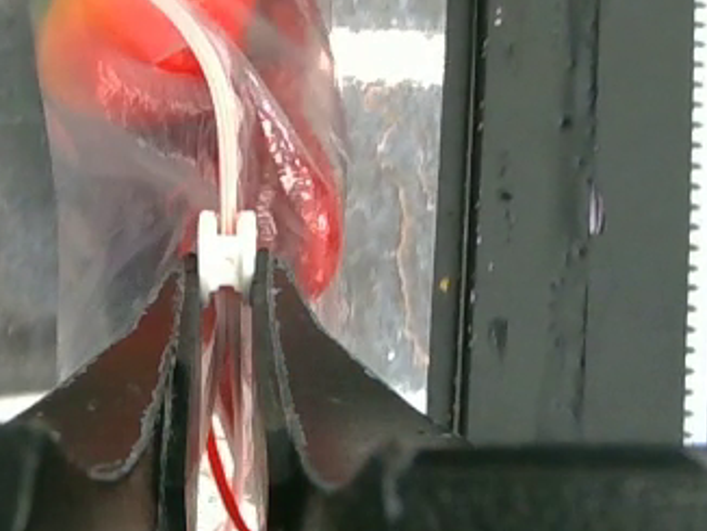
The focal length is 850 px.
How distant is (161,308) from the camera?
11.4cm

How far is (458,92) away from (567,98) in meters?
0.057

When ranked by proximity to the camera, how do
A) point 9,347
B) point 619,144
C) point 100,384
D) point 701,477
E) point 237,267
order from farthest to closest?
point 619,144 → point 9,347 → point 237,267 → point 100,384 → point 701,477

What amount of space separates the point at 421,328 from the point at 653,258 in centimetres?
12.9

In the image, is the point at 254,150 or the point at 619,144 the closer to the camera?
the point at 254,150

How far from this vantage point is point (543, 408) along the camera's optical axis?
1.554ft

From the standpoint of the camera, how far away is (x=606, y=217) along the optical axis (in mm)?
472

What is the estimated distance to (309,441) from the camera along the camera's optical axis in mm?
76

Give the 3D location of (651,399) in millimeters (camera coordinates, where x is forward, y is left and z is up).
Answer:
(480, -154, -69)

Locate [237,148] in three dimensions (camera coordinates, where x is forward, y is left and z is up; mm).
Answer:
(143, 20, 20)

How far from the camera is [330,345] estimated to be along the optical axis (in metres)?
0.103

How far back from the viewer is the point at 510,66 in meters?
0.462

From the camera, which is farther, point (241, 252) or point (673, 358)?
point (673, 358)

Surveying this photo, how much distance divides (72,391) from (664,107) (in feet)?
1.454

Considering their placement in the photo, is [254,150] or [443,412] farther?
[443,412]

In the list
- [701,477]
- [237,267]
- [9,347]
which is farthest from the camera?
[9,347]

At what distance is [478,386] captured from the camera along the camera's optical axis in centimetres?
47.0

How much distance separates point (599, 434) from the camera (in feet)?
1.567

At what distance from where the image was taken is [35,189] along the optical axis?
432 mm

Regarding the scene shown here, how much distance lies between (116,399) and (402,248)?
0.379 metres

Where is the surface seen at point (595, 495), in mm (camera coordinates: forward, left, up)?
(35, -9, -9)

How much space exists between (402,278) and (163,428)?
0.374 meters

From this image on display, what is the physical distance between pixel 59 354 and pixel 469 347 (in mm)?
213
